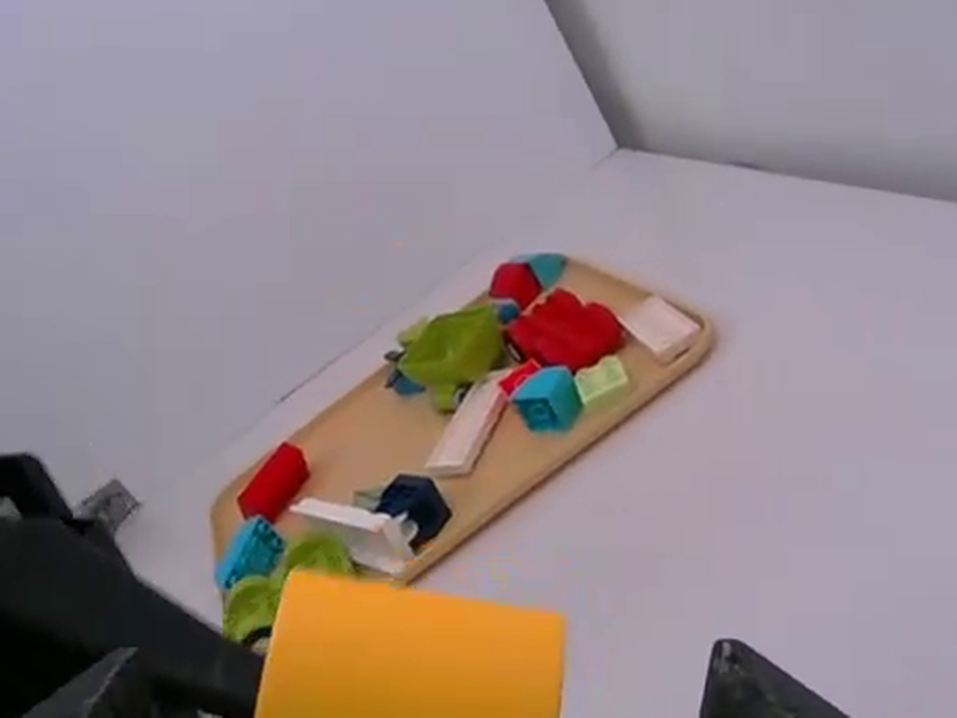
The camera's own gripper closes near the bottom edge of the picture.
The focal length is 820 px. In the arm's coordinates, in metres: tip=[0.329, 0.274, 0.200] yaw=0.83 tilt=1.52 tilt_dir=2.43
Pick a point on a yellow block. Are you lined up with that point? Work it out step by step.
Yellow block: at (404, 706)
Spot straight below the gripper: (430, 689)
Gap right in the picture ~ 0.002 m
Gap up in the picture ~ -0.008 m
Picture right, in the arm's axes = (cos(yaw), sin(yaw)) = (cos(0.83), sin(0.83)) = (0.675, 0.738)
Picture up, in the arm's axes = (-sin(yaw), cos(yaw)) = (-0.738, 0.675)
Move = gap right * picture right + gap up * picture up = 0.002 * (0.675, 0.738) + (-0.008) * (-0.738, 0.675) = (0.007, -0.004) m
Target = tip + move = (0.329, 0.274) + (0.007, -0.004) = (0.336, 0.270) m
Length of the move = sqrt(0.007**2 + (-0.004)**2) = 0.008 m
Lined up (within 0.02 m)? 0.008 < 0.02, so yes
